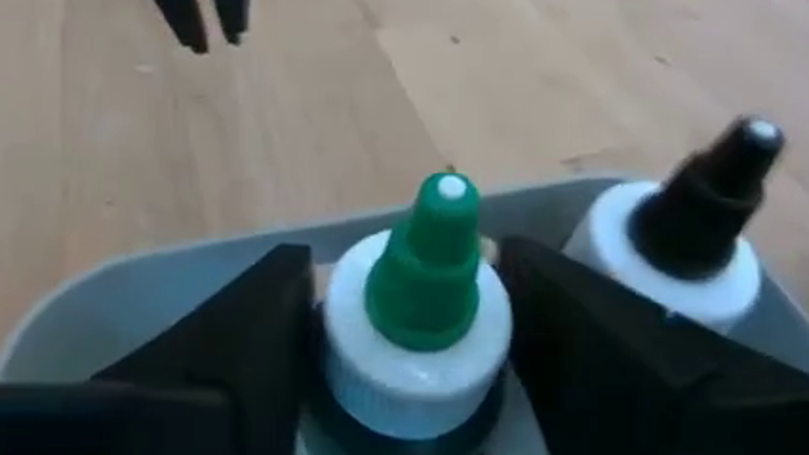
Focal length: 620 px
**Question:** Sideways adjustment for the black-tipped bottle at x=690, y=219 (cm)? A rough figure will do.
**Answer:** 4 centimetres to the right.

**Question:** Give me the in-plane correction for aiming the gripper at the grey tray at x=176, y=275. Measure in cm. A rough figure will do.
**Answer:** 4 centimetres to the left, 1 centimetre down.

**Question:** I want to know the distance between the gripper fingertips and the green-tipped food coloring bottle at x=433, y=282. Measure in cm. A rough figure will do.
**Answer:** 3 centimetres.

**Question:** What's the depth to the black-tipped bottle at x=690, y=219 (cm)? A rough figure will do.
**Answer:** 9 centimetres.

